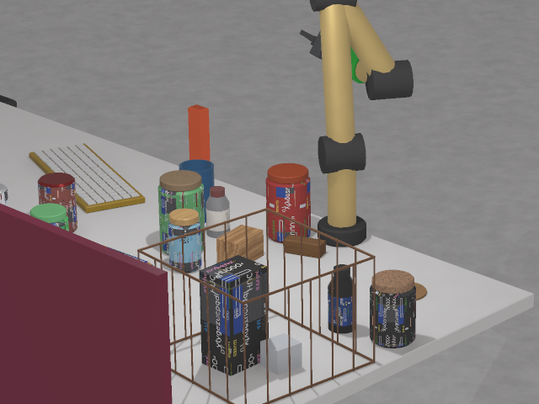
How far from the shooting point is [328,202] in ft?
13.813

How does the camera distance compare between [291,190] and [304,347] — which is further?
[291,190]

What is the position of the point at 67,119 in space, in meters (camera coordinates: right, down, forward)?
(-0.662, -0.272, 7.073)

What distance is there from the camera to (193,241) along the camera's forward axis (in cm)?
408.0

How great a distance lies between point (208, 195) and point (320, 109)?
2829mm

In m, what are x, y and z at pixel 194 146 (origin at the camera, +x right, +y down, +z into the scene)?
(-0.200, -0.148, 5.796)

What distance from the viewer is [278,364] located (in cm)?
369.0

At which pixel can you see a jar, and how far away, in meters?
(288, 200), 4.190 meters

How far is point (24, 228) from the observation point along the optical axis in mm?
3473

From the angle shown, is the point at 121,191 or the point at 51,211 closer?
the point at 51,211

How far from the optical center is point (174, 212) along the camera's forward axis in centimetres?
409.2

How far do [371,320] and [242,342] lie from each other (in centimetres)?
24.8

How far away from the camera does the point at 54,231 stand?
3422mm

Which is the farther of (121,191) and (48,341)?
(121,191)

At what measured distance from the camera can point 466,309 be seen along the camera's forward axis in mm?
3933

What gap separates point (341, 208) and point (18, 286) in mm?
873

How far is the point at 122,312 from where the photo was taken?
3.346 metres

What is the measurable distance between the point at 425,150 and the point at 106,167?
232.1 centimetres
